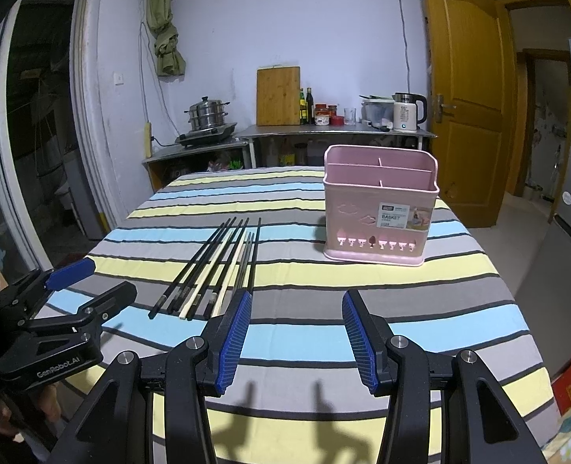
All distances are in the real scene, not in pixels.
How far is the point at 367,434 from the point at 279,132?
135.3 cm

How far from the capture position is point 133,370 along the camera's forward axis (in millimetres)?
58

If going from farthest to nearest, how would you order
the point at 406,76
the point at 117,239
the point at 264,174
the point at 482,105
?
the point at 406,76
the point at 482,105
the point at 264,174
the point at 117,239

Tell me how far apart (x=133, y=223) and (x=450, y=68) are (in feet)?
5.82

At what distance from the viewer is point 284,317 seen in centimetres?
25.1

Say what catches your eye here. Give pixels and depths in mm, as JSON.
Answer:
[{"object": "pink utensil basket", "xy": [380, 222], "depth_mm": 286}]

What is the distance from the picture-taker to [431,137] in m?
1.14

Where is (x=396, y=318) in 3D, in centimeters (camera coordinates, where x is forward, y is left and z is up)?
(22.9, -11.9, -9.3)

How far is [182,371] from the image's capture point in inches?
2.43

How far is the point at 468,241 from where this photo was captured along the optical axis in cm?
31.5

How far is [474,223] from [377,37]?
5.331 ft

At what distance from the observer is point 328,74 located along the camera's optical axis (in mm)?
1431

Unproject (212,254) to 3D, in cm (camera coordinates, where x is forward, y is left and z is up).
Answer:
(36.6, 11.3, -3.5)

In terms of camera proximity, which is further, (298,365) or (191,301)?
(191,301)

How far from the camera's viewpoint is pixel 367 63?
1.35 metres

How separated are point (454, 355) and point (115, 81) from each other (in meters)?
1.74

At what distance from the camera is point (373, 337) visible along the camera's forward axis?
0.08 metres
